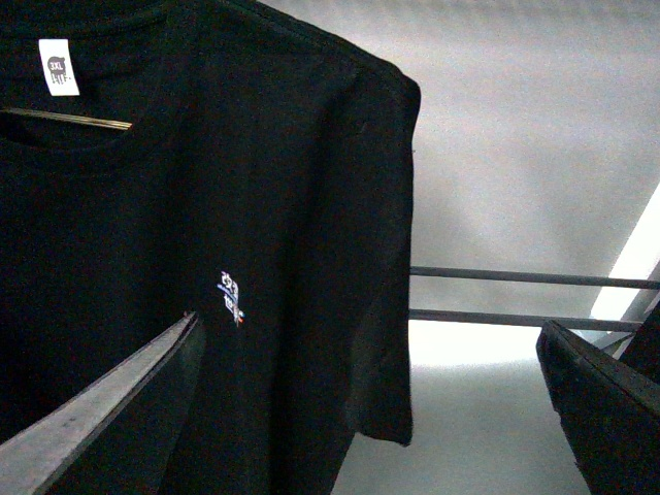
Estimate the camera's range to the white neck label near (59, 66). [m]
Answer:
About 0.219 metres.
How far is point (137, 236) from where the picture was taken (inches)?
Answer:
About 9.9 inches.
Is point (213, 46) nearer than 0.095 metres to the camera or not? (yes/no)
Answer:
No.
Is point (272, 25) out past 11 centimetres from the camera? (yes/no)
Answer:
Yes.
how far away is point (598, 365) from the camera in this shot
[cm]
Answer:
About 8.0 centimetres.
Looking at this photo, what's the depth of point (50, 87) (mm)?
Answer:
About 224 millimetres.
